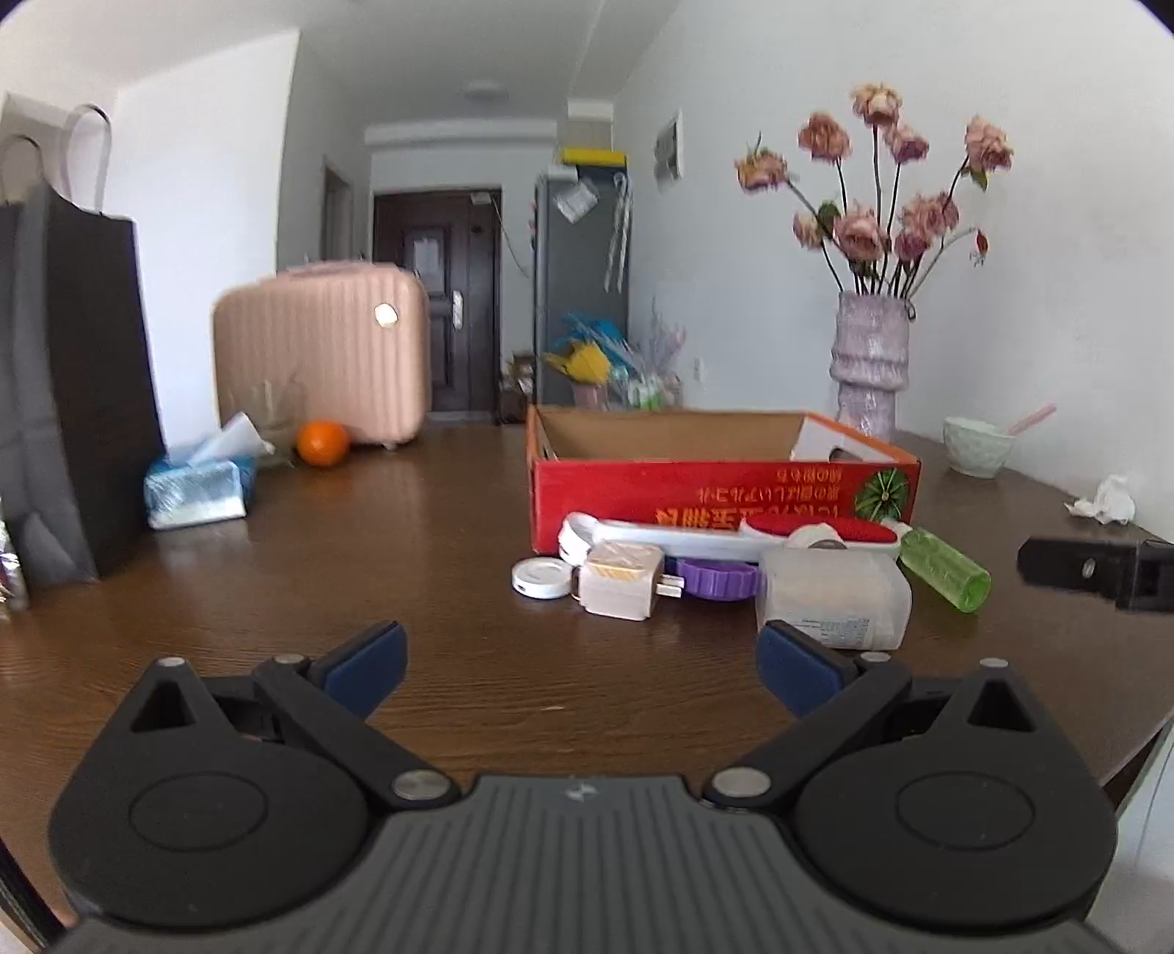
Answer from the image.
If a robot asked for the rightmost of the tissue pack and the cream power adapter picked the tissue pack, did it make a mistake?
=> yes
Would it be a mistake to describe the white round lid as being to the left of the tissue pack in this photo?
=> yes
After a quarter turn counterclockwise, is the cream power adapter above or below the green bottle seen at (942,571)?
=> below
